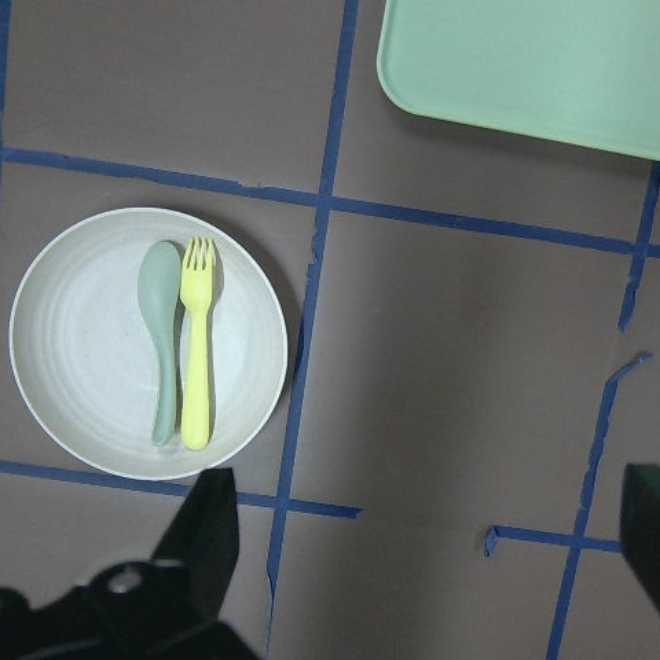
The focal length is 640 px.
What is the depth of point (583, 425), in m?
0.51
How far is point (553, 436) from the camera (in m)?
0.51
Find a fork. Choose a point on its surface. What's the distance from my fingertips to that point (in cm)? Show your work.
Where the fingertips would meet: at (427, 483), depth ≈ 15.9 cm
Fork: at (197, 271), depth ≈ 45.9 cm
Forward = object depth - fingertip depth = 45.9 - 15.9 = 30.0 cm
Right of the fingertips ≈ -14.2 cm
Down from the fingertips ≈ -7.9 cm
Straight-line distance = sqrt(forward^2 + right^2 + down^2) = sqrt(30.0^2 + (-14.2)^2 + (-7.9)^2) = 34.1 cm
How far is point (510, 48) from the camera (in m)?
0.46
